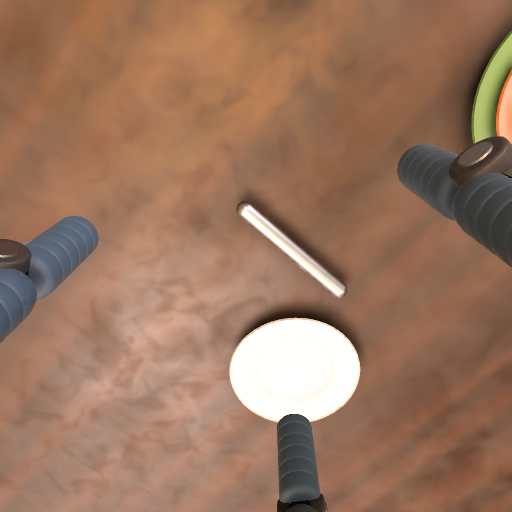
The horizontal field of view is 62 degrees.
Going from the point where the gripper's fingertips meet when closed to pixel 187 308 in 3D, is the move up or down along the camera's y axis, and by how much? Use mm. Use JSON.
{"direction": "down", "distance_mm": 27}

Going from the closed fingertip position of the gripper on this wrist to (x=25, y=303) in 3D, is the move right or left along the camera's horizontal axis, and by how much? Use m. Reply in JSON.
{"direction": "left", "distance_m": 0.063}

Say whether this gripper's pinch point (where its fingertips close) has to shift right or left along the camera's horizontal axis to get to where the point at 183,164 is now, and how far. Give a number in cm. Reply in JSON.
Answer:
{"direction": "left", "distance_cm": 4.9}

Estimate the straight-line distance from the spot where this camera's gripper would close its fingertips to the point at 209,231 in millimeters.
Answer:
134

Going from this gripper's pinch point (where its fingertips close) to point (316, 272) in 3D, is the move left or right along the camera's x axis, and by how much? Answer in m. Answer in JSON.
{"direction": "right", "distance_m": 0.039}

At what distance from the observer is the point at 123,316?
0.321m

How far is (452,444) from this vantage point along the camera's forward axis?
36.8 cm

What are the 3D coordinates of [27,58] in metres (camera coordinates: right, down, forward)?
(-0.135, -0.117, 0.250)

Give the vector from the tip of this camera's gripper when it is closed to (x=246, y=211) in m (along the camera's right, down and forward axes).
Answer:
(-0.009, -0.041, 0.106)

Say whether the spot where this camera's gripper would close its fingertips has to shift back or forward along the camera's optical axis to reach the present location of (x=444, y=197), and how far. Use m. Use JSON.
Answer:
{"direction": "back", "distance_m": 0.055}

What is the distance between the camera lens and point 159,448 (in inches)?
14.81

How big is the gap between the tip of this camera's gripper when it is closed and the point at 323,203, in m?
0.133

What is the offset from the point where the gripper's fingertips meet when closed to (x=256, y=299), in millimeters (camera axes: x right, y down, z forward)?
(-2, 19, 147)

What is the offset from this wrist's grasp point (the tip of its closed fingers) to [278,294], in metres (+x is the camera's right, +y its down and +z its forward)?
(0.014, 0.016, 0.145)

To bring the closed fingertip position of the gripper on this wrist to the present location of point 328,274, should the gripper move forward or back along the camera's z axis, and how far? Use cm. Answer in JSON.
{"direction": "forward", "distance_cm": 12.6}

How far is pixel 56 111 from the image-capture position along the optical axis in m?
0.262

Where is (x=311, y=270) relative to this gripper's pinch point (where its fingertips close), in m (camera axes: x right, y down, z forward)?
(0.035, -0.003, 0.122)

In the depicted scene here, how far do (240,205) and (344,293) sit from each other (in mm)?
96
